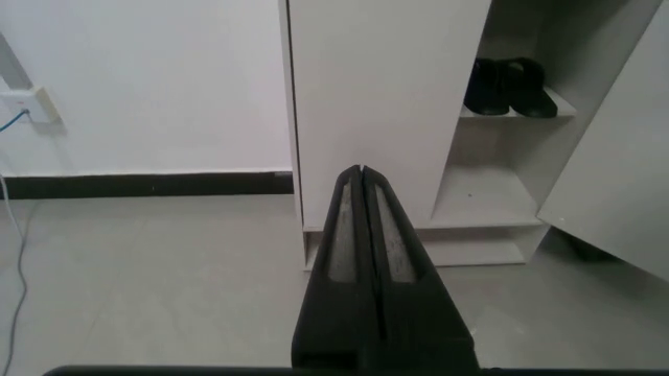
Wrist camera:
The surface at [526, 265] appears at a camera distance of 0.856 m.
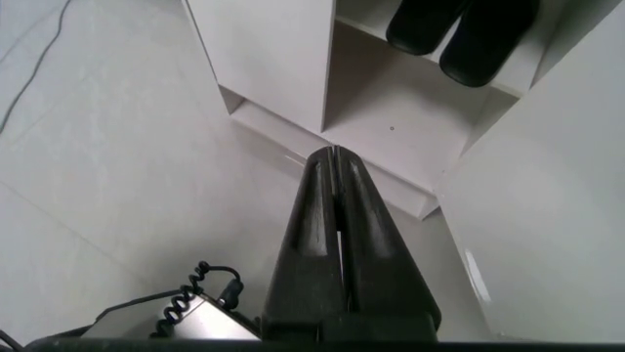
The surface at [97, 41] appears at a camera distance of 1.046 m.
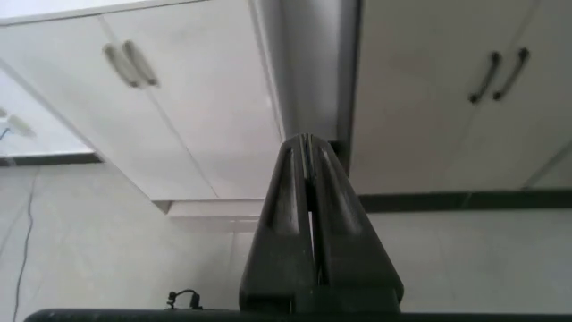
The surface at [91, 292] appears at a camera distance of 1.072 m.
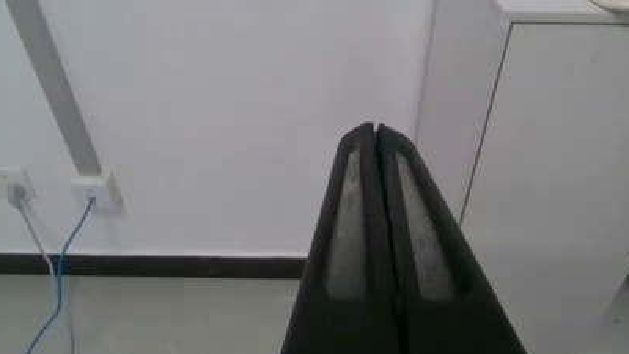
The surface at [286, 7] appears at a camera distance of 0.780 m.
